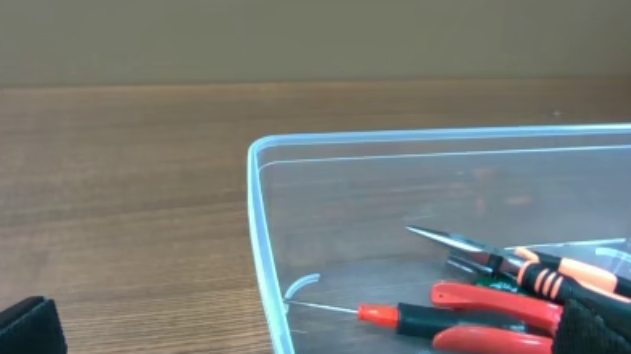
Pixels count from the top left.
The gap from the gripper tips to the tools located at (530, 301) is around 0.26m.
